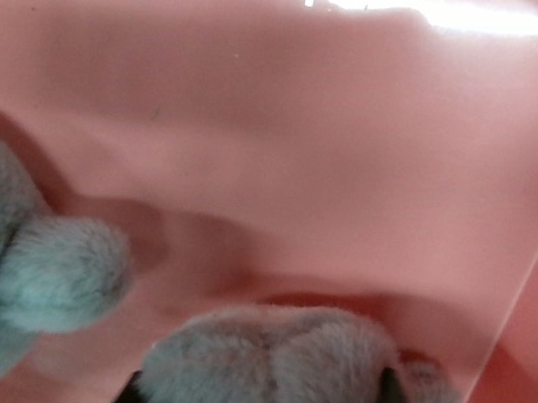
**Question:** how far should the hand go to the side and up or down to be in front of the pink bin seen at <424, 101>
Use centimetres. Roughly is fine. Answer in a sentence.
**Answer:** The planar move that aligns the end effector with the pink bin seen at <424, 101> is 5 cm to the right and 9 cm up.

**Question:** The distance from the gripper fingertips to the grey plush toy seen at <260, 395> is what in centimetres? Roughly is fine. Answer in a sentence.
**Answer:** The grey plush toy seen at <260, 395> lies roughly 4 cm from the fingertips.

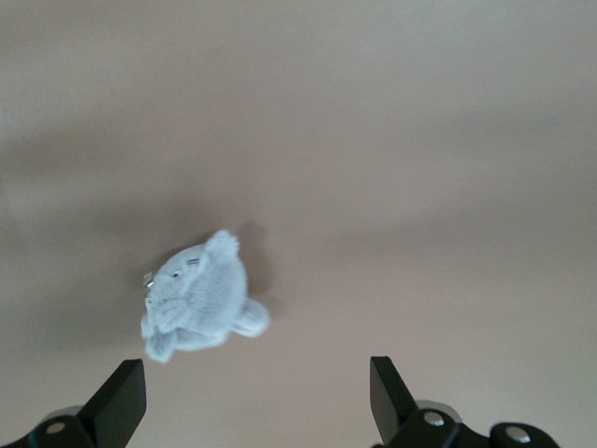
**Question:** The distance from the gripper fingertips to the white fluffy plush toy seen at <198, 302> is what in centimetres? Roughly is fine. Answer in a sentence.
**Answer:** The white fluffy plush toy seen at <198, 302> lies roughly 17 cm from the fingertips.

